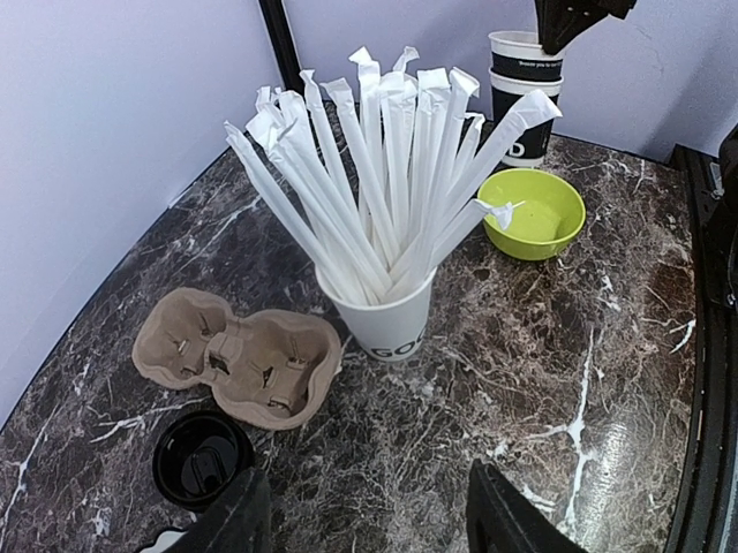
How would you describe where the black paper cup at (519,57) is, relative to the fingers, on all three gripper axes?
Answer: right by 15.8 cm, up by 15.6 cm, forward by 33.8 cm
Checking alignment with the black lid at (203,449): does the arm go left or right?
Answer: left
What's the approach distance from the fingertips to the black lid at (203,449)?
Answer: about 15.6 cm
